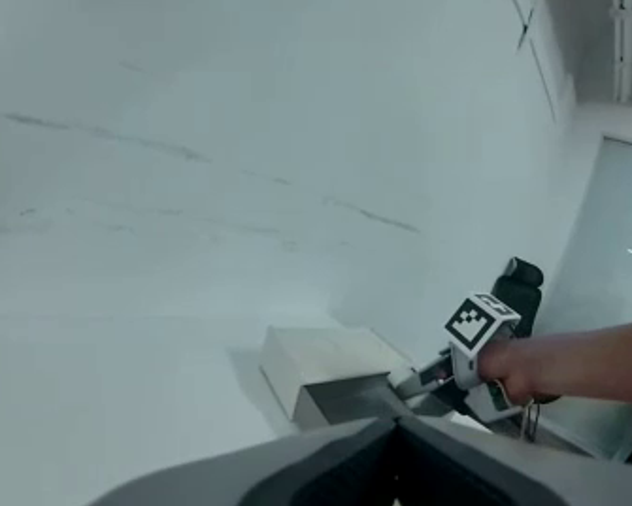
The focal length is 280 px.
Depth of the box seen at (x=325, y=372) from the viewer?
Answer:
40.2 cm.
Please report the distance between the lens and point (x=370, y=235).
Answer:
80.4 cm.
need distance the box seen at (x=325, y=372) to point (x=483, y=163)
Answer:
111.4 cm.
If I'm looking through this camera, how far away is point (x=549, y=274)?
Answer:
181.9 cm.
Estimate how far from the lens point (x=551, y=55) is.
Answer:
115.9 cm.
am i right that point (x=304, y=146) is further from camera than point (x=487, y=278)
Answer:
No.
Looking at this photo, is point (x=185, y=253) farther from the camera than point (x=483, y=163)?
Answer:
No.
Please give distance of point (x=185, y=253) from point (x=370, y=235).
Answer:
48.1 cm.
